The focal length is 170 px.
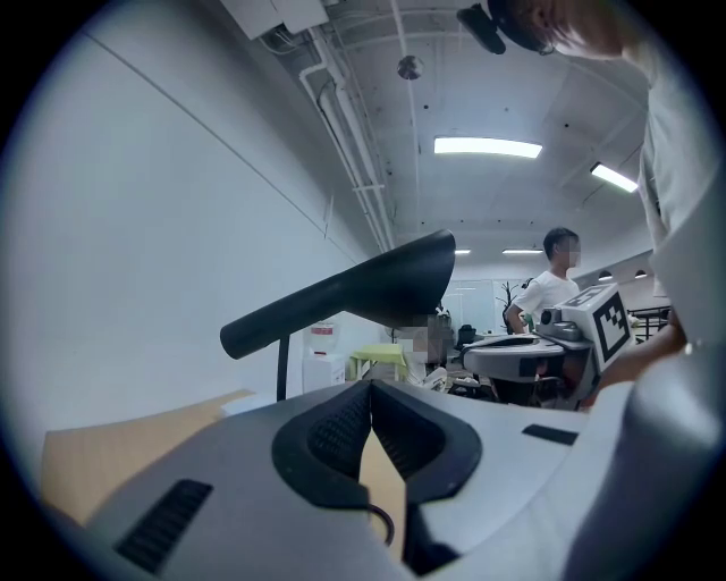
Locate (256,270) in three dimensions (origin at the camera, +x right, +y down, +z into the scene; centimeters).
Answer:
(-71.8, -15.0, 100.0)

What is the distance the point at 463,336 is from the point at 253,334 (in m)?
5.082

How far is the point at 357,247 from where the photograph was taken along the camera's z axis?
315.3cm

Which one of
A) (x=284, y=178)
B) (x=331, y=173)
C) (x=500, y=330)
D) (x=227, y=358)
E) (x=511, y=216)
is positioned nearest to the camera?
(x=227, y=358)

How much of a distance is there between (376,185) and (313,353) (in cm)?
195.3

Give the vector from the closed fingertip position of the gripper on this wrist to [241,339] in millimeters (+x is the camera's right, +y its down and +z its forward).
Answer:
(-153, 0, 58)

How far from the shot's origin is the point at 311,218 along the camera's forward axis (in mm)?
1627

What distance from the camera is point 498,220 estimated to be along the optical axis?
3.717 meters

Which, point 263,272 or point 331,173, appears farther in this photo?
point 331,173

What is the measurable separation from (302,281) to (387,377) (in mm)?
2625

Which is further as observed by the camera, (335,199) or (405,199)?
(405,199)

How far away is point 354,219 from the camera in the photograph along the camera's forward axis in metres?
2.973

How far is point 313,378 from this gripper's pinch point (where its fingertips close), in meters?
1.514

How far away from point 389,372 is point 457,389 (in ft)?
7.019

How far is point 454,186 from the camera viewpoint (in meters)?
2.872

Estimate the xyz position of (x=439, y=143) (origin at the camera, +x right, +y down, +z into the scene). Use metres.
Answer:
(0.704, -1.452, 1.258)

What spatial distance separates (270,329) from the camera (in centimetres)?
17.2

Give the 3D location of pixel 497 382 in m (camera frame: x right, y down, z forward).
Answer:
(0.146, 0.100, 0.150)

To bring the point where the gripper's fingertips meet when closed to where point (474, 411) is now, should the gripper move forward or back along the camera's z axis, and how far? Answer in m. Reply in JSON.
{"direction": "back", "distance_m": 0.050}

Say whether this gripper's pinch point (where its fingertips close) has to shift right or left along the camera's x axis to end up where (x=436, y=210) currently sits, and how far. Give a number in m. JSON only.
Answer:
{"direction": "right", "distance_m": 1.695}

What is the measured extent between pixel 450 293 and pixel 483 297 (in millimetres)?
1002

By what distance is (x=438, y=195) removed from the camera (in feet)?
10.584

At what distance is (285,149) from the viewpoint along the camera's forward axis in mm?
1147

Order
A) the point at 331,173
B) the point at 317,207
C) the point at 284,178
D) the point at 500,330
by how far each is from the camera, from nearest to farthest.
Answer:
the point at 284,178 < the point at 317,207 < the point at 331,173 < the point at 500,330

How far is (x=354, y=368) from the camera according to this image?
212.7 cm

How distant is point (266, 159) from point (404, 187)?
2.892 m
